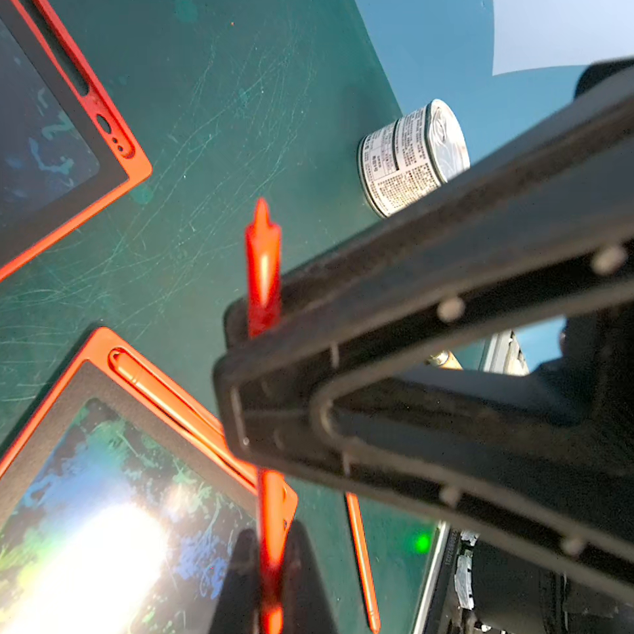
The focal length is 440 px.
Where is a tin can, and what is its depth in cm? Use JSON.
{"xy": [414, 153], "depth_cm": 31.7}
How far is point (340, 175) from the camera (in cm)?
33.1
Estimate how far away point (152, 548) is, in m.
0.181
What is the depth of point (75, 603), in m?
0.157
